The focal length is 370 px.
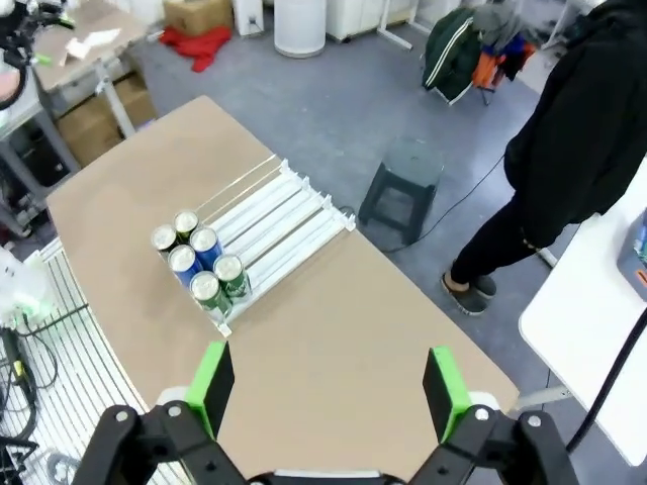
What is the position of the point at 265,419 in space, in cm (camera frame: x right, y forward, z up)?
(-10.7, 63.3, -31.5)

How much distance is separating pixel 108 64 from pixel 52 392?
202.9 cm

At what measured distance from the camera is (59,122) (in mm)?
1629

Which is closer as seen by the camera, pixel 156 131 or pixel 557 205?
pixel 557 205

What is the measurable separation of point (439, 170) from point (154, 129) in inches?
45.73

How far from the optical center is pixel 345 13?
2.318m

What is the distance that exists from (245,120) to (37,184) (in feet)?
4.379

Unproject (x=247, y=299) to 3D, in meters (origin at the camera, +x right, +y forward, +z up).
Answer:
(-0.152, 0.723, -0.094)

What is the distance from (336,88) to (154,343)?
7.188 ft

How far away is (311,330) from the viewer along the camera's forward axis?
0.715 meters

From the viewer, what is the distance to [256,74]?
240.2 cm

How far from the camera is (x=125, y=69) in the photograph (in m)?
1.831

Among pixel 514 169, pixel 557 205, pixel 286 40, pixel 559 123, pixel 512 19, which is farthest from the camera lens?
pixel 286 40

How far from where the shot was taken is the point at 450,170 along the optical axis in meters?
2.080

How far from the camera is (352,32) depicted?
254.5cm

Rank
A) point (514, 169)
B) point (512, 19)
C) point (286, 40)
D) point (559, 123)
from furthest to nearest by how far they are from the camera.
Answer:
point (286, 40), point (512, 19), point (514, 169), point (559, 123)

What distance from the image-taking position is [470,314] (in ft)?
5.455

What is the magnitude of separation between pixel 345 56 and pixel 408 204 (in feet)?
4.898

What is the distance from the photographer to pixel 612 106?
50.2 centimetres

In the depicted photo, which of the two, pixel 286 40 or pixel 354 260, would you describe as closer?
pixel 354 260

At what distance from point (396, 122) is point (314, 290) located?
1823mm

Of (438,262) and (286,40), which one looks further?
(286,40)

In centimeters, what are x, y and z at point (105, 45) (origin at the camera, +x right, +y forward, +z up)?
(-103.5, 131.6, 99.1)
